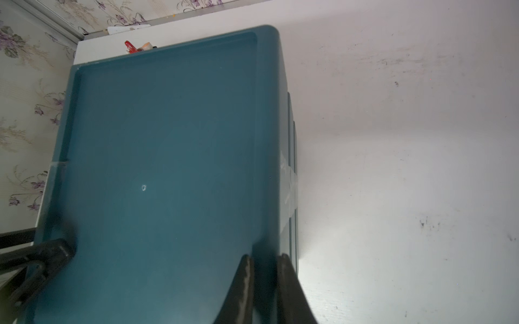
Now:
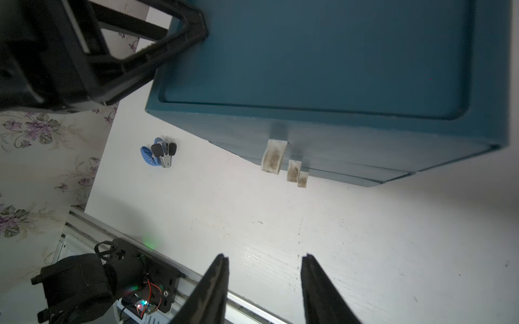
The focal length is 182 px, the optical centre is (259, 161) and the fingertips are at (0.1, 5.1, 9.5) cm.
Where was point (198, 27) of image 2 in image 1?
[58, 258]
